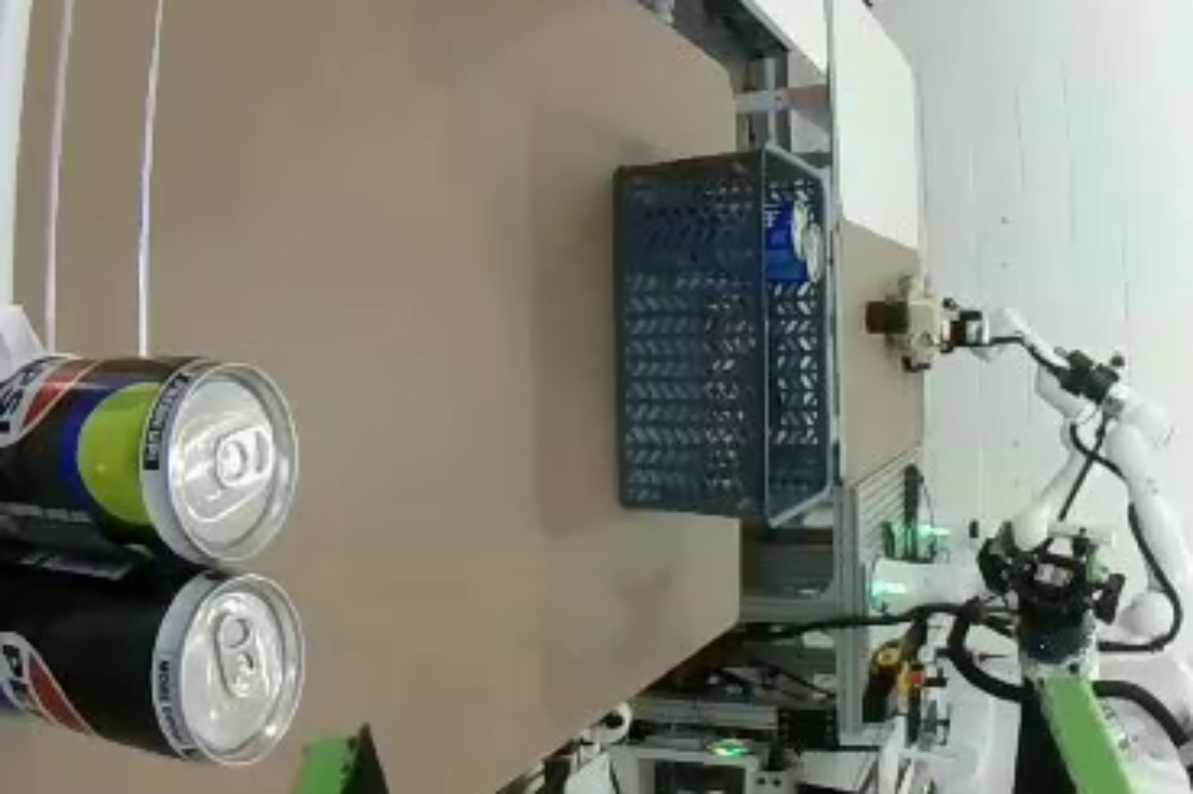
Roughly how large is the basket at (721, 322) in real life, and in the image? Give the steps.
Actual size ≈ 27.7 cm
Edge pixels: (721, 157), (727, 517)
Apparent size = √((727 − 721)² + (517 − 157)²) = 360 px
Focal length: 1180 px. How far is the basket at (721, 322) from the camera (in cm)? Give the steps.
Distance from the camera = focal length × actual size ÷ apparent size = 1180 × 27.7 ÷ 360 = 90.8 cm
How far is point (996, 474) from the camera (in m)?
4.019
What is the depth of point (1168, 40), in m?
3.876
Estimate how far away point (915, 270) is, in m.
3.102
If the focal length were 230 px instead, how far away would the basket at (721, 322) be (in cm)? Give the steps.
Distance from the camera = focal length × actual size ÷ apparent size = 230 × 27.7 ÷ 360 = 17.7 cm
